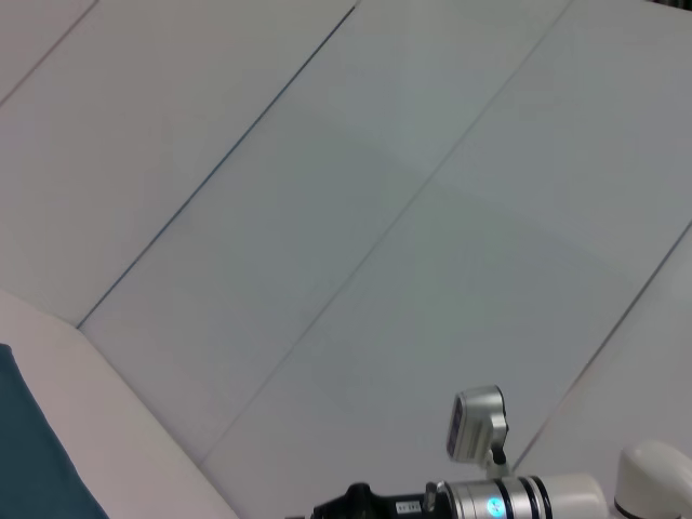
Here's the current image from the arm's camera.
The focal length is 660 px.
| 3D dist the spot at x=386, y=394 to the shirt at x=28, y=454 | 49.1 cm |
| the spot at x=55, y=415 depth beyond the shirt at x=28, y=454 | 14.9 cm |
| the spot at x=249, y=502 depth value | 96.6 cm |
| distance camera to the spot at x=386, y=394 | 96.1 cm |
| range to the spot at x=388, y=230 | 107.6 cm |
